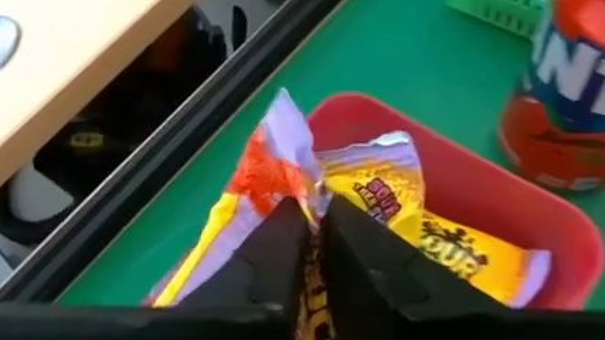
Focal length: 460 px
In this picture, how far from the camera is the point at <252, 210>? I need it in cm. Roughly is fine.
11
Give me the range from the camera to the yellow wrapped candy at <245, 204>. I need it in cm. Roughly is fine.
11
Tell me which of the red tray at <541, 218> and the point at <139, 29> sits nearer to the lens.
red tray at <541, 218>
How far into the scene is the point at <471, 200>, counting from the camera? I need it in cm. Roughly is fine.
21
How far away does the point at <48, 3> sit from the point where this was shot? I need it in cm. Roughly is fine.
35
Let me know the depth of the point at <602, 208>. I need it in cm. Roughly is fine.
24
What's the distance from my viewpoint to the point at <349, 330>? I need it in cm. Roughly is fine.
9
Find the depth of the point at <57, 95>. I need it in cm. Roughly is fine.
30
